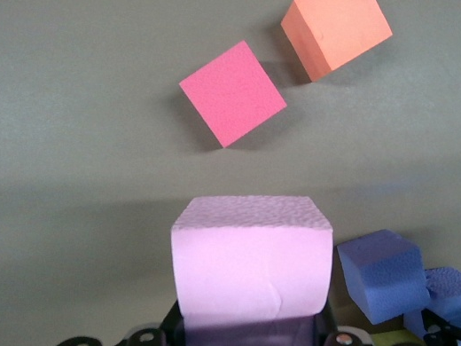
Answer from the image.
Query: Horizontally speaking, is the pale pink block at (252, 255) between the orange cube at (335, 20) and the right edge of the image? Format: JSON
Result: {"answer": "no"}
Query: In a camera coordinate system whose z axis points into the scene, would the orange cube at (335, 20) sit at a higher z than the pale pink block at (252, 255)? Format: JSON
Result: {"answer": "yes"}
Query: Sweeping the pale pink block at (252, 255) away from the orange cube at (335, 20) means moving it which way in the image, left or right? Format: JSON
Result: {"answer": "left"}
